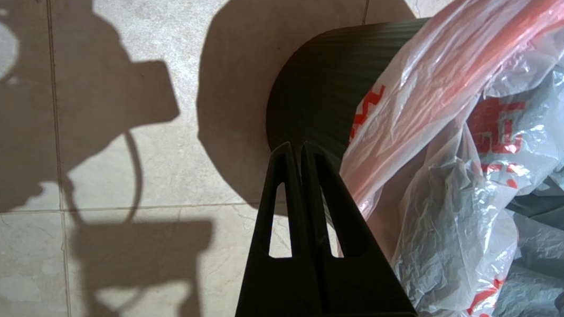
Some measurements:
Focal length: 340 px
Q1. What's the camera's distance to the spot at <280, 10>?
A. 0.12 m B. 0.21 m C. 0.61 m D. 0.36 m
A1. D

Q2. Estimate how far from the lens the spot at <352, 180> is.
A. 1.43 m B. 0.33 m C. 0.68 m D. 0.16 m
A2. D

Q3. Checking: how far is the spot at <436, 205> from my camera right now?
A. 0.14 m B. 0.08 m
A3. A

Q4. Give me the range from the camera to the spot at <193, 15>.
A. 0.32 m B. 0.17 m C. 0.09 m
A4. A

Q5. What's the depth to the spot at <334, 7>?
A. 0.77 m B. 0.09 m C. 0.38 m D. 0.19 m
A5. C

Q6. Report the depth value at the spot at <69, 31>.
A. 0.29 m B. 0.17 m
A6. A

